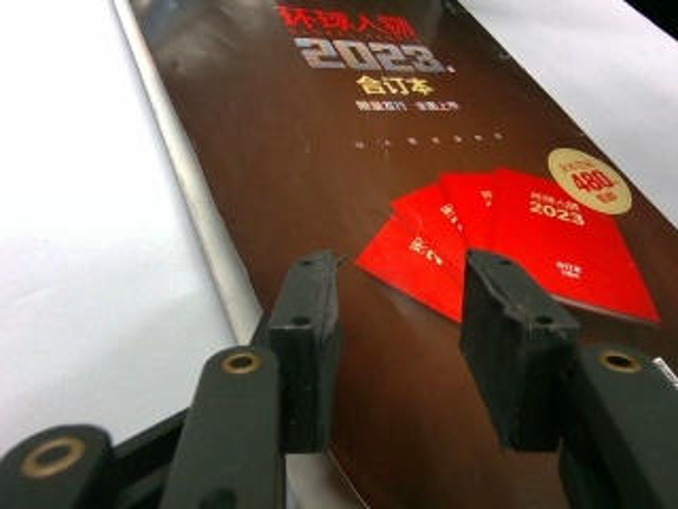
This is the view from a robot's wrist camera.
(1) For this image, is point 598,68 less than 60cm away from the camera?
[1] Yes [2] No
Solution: [1]
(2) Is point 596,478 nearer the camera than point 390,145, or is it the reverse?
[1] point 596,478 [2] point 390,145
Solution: [1]
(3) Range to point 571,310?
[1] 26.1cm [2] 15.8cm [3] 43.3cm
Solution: [2]
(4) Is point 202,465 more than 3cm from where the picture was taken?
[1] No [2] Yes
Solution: [2]
